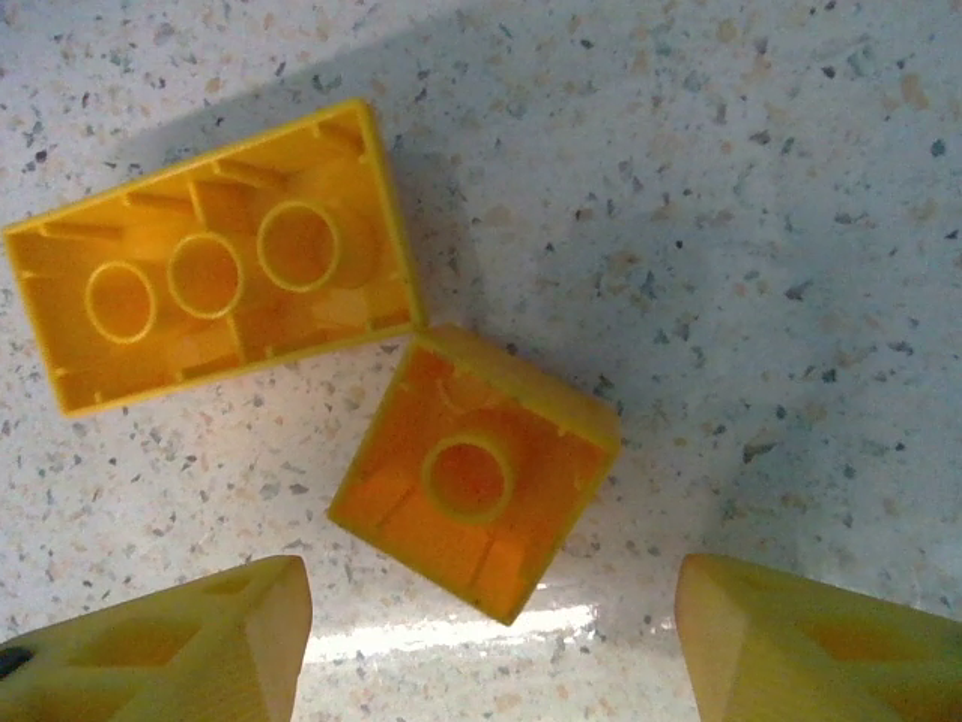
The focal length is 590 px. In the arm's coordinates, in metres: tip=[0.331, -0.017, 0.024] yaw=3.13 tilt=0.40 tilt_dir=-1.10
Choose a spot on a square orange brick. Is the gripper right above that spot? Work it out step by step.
Square orange brick: pixel (474, 474)
Spot straight below the gripper: (491, 585)
Error right in the image ~ -0.001 m
Error up in the image ~ 0.020 m
Image right, in the arm's axes = (cos(yaw), sin(yaw)) = (cos(3.13), sin(3.13)) = (-1.000, 0.012)
Image up, in the arm's axes = (-sin(yaw), cos(yaw)) = (-0.012, -1.000)
Move = error right * image right + error up * image up = -0.001 * (-1.000, 0.012) + 0.020 * (-0.012, -1.000) = (0.001, -0.020) m
Goal = tip + move = (0.331, -0.017) + (0.001, -0.020) = (0.332, -0.037) m
Length of the move = sqrt(0.001**2 + (-0.020)**2) = 0.02002 m
Lined up (within 0.02 m)? 0.02002 >= 0.02, so no
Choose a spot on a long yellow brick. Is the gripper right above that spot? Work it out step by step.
Long yellow brick: pixel (211, 263)
Spot straight below the gripper: (491, 585)
Error right in the image ~ -0.043 m
Error up in the image ~ 0.052 m
Image right, in the arm's axes = (cos(yaw), sin(yaw)) = (cos(3.13), sin(3.13)) = (-1.000, 0.012)
Image up, in the arm's axes = (-sin(yaw), cos(yaw)) = (-0.012, -1.000)
Move = error right * image right + error up * image up = -0.043 * (-1.000, 0.012) + 0.052 * (-0.012, -1.000) = (0.042, -0.053) m
Goal = tip + move = (0.331, -0.017) + (0.042, -0.053) = (0.373, -0.070) m
Length of the move = sqrt(0.042**2 + (-0.053)**2) = 0.068 m
Lined up (within 0.02 m)? 0.068 >= 0.02, so no
